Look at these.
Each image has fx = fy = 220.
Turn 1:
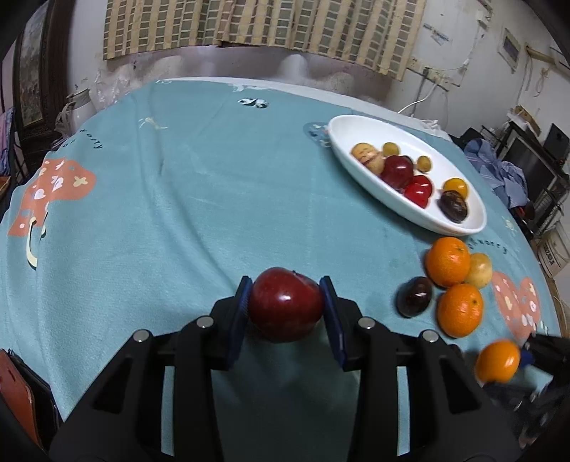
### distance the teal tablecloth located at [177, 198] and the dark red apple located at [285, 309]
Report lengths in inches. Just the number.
4.9

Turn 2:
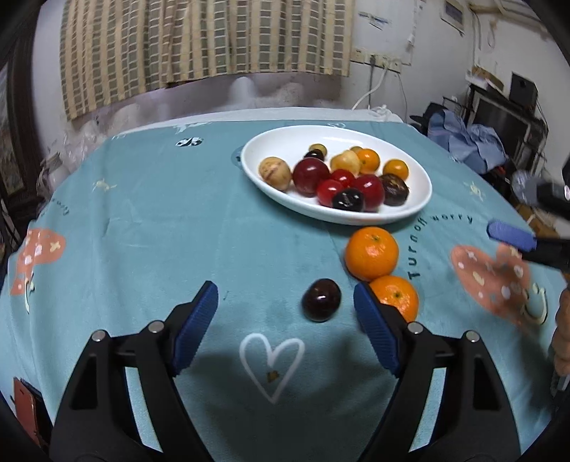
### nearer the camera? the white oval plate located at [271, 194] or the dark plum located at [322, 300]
dark plum

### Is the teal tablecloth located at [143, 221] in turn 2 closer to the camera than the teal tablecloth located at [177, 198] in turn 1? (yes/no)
no

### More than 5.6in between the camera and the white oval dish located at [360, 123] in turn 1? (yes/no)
yes

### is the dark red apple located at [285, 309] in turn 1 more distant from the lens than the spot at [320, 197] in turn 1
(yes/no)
no

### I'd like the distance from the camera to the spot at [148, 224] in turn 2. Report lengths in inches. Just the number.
8.1

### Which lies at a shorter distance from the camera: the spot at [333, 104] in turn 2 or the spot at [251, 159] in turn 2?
spot at [251, 159] in turn 2

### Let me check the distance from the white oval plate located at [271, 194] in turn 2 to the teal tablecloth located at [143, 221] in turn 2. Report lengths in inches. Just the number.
5.9

